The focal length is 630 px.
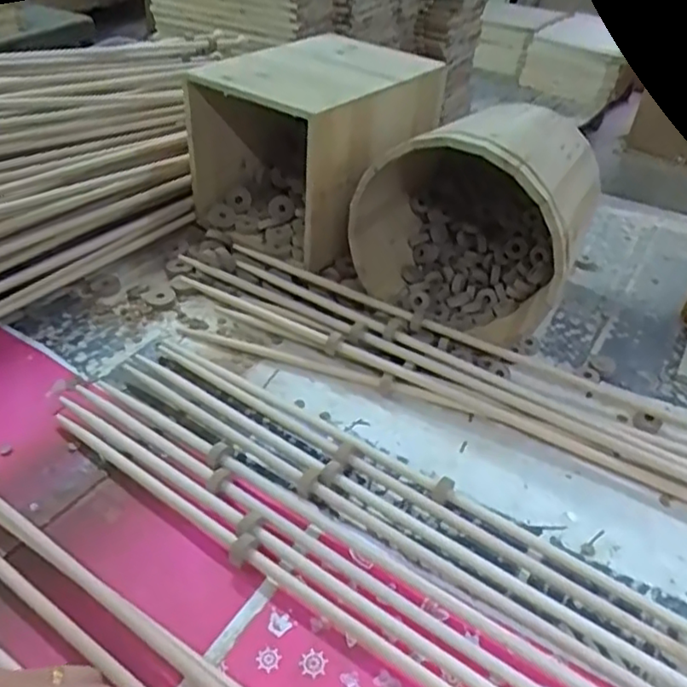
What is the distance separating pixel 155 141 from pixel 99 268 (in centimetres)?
20.9

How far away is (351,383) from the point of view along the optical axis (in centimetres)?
63.8

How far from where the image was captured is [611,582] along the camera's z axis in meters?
0.489

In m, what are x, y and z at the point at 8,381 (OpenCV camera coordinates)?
(-0.334, 0.038, 0.627)

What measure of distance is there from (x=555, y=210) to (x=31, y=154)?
58.4 centimetres

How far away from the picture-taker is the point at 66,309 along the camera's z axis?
28.90 inches

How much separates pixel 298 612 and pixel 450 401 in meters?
0.253

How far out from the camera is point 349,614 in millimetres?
468

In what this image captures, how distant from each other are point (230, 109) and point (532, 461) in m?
0.501

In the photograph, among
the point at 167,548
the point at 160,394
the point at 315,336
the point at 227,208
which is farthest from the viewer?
the point at 227,208

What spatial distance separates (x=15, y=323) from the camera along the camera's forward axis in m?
0.704

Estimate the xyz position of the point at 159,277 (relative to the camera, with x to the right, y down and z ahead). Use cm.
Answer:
(-22.7, -8.2, 78.0)

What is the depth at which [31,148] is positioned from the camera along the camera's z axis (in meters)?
0.733

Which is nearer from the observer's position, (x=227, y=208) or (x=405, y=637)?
(x=405, y=637)

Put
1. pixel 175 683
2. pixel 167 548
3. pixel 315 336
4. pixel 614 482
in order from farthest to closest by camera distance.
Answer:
pixel 315 336, pixel 614 482, pixel 167 548, pixel 175 683

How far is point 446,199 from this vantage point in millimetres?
758

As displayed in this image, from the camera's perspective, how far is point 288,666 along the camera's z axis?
43.7cm

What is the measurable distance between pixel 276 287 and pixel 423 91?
300 mm

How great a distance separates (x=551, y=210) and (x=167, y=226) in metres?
0.491

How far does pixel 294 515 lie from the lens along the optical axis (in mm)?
526

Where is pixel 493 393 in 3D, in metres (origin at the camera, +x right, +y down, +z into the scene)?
(0.149, 0.050, 0.626)

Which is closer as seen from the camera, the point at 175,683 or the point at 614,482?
the point at 175,683

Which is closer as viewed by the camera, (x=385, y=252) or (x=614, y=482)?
(x=614, y=482)
